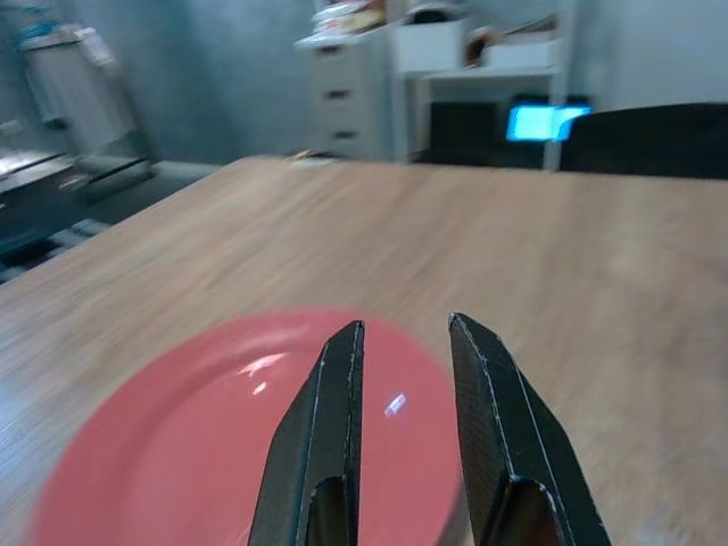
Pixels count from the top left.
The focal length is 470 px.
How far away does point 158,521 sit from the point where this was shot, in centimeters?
22.8cm
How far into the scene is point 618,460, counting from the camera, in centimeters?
23.2cm
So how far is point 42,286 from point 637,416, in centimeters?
55.5cm
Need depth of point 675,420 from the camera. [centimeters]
24.9cm
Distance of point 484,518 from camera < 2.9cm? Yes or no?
no
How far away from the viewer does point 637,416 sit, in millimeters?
252mm
